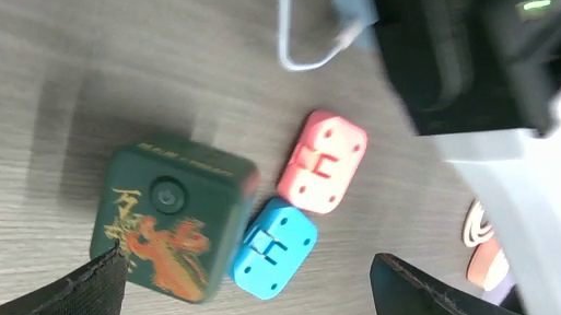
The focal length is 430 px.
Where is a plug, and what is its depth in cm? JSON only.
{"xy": [279, 241], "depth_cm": 29.2}
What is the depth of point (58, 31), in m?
0.170
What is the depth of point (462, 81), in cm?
15.9
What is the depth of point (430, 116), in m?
0.187
